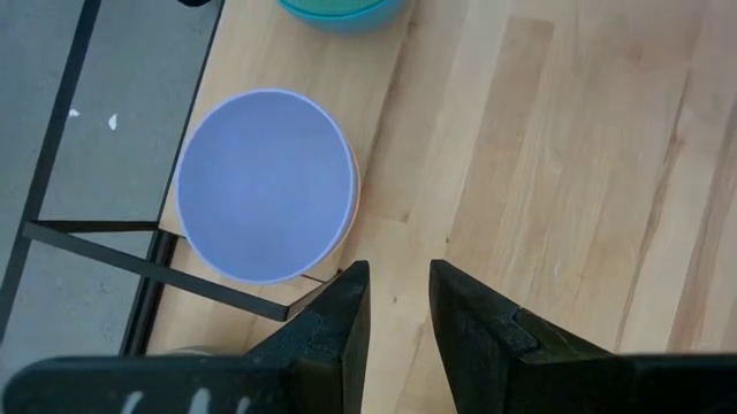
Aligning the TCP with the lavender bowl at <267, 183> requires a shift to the left.
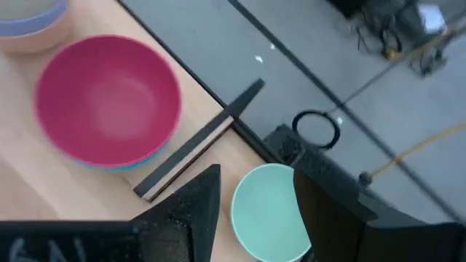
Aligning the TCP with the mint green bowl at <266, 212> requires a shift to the right.
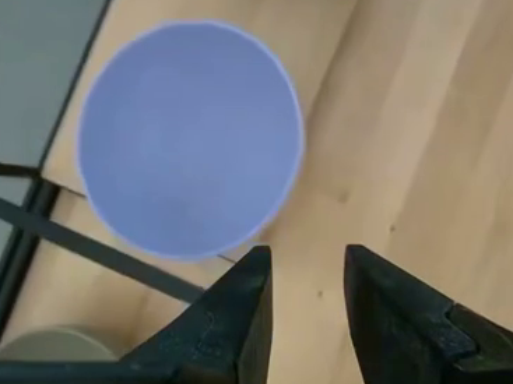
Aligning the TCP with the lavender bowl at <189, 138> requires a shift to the left.
